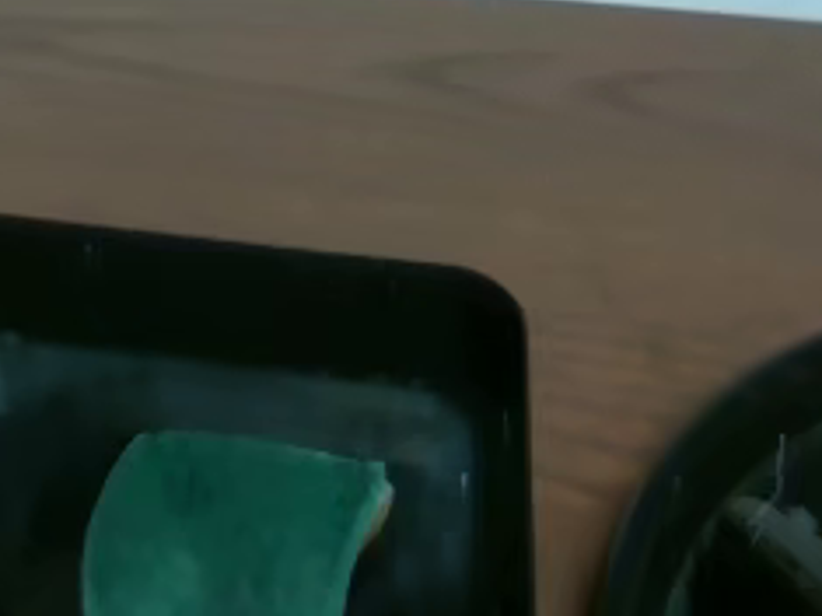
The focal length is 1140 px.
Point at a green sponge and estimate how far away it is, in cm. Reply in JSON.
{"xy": [239, 519], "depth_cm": 26.6}
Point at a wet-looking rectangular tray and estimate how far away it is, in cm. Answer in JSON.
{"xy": [36, 341], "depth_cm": 36.2}
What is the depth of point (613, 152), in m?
0.47
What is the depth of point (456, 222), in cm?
42.7
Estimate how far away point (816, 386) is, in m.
0.34
